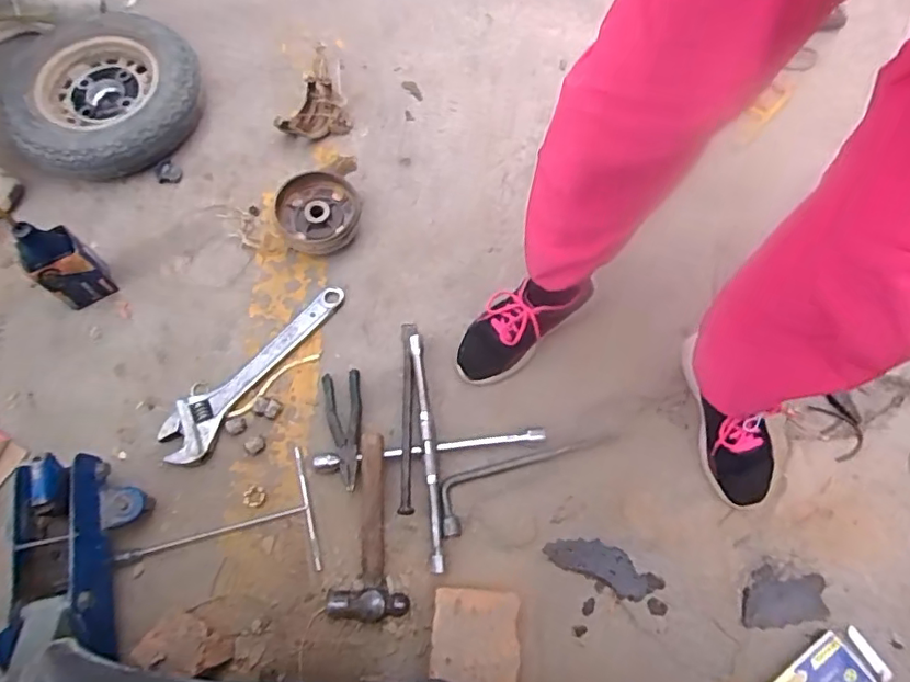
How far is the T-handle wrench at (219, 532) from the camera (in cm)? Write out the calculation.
Edges: (113, 557), (323, 563)
Physical span across the view ≈ 30.4 cm
Apparent span = √((323 − 113)² + (563 − 557)²) = 210 px
Focal length ≈ 640 px
Distance = focal length × physical span / apparent span = 640 × 30.4 / 210 = 92.6 cm
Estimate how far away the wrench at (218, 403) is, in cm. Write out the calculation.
Edges: (325, 288), (168, 464)
Physical span across the view ≈ 36.9 cm
Apparent span = √((325 − 168)² + (464 − 288)²) = 236 px
Distance = focal length × physical span / apparent span = 640 × 36.9 / 236 = 100.1 cm
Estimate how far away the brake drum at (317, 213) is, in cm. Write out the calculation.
Edges: (273, 212), (361, 212)
Physical span across the view ≈ 14.7 cm
Apparent span = 361 − 273 = 88 px
Distance = focal length × physical span / apparent span = 640 × 14.7 / 88 = 106.9 cm
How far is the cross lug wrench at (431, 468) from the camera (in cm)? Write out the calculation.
Edges: (542, 429), (432, 573)
Physical span across the view ≈ 26.8 cm
Apparent span = √((542 − 432)² + (573 − 429)²) = 181 px
Distance = focal length × physical span / apparent span = 640 × 26.8 / 181 = 94.8 cm
